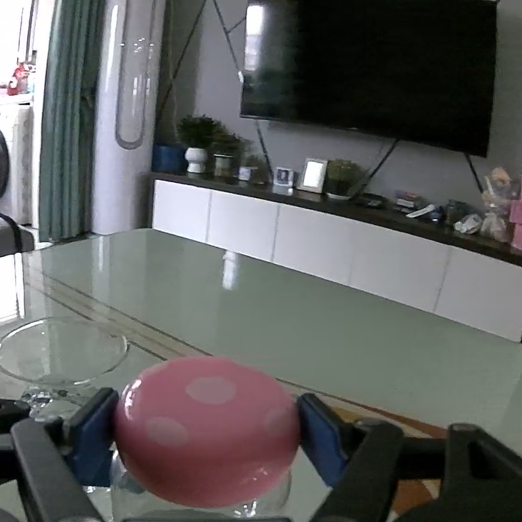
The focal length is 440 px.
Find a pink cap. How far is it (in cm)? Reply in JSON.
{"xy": [207, 434], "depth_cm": 11.4}
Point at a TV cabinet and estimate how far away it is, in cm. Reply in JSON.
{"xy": [351, 240], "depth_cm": 169.5}
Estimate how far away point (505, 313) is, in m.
1.370
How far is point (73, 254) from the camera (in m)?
0.787
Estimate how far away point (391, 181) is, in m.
1.859
